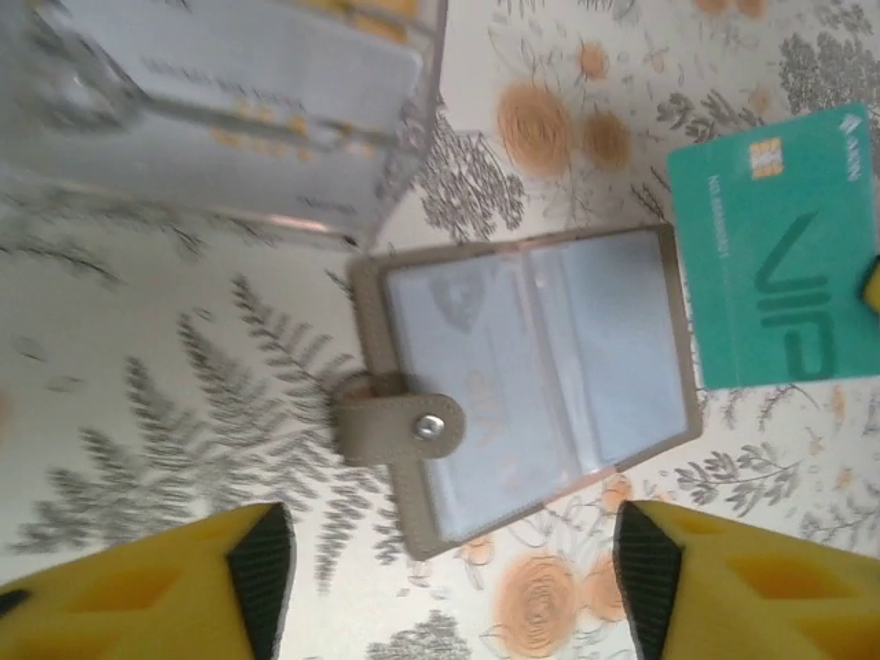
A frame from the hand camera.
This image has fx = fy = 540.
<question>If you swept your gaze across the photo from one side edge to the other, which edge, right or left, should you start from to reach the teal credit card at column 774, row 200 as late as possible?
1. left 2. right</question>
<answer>1</answer>
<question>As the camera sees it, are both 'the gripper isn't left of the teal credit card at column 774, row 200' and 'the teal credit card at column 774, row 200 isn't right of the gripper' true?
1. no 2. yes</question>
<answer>1</answer>
